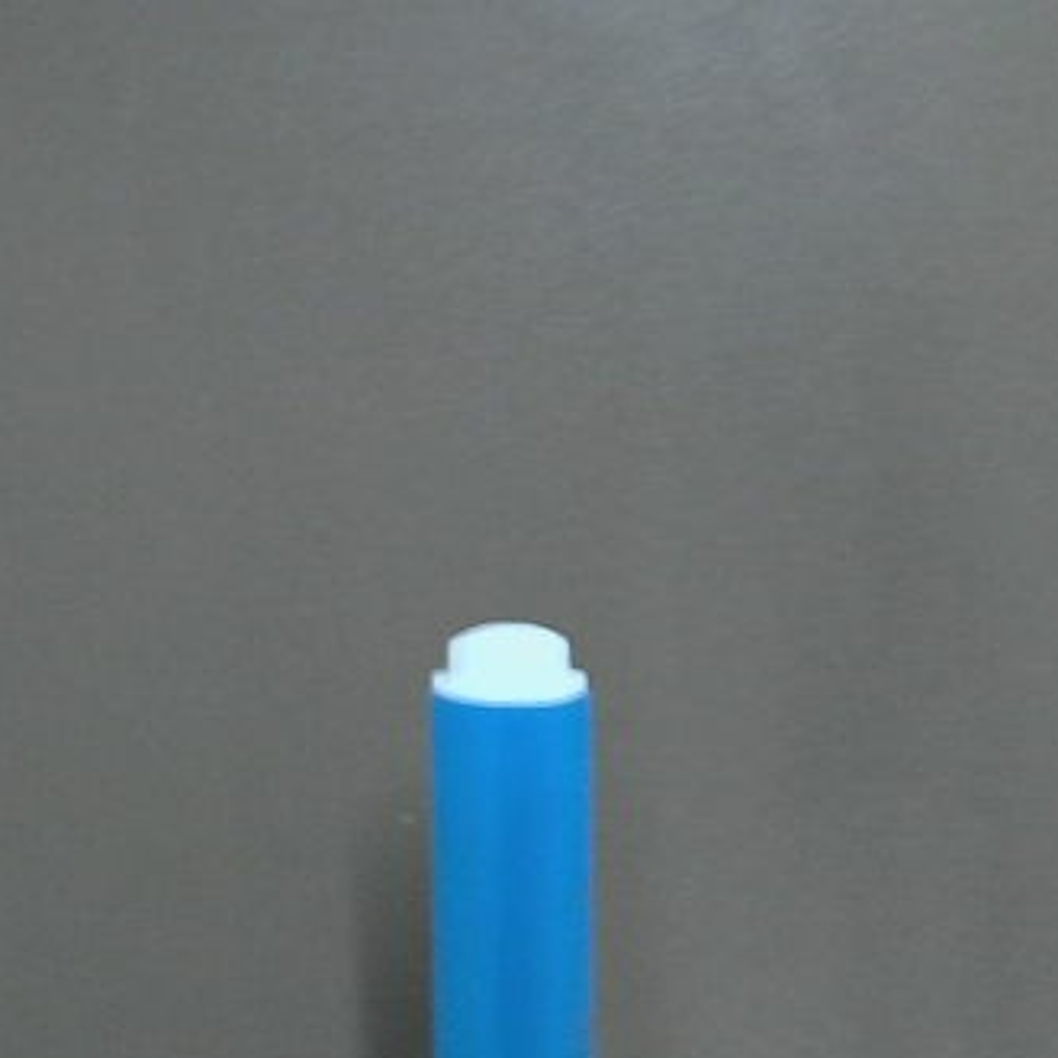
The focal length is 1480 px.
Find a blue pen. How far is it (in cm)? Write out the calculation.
Pixel: (506, 693)
Edges: (435, 903), (586, 903)
Apparent span = 586 - 435 = 151 px
Real span ≈ 1.4 cm
Depth = focal length × real span / apparent span = 1480 × 1.4 / 151 = 13.7 cm
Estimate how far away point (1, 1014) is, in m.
0.19
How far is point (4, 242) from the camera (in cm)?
19.6
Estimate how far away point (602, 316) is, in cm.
19.2
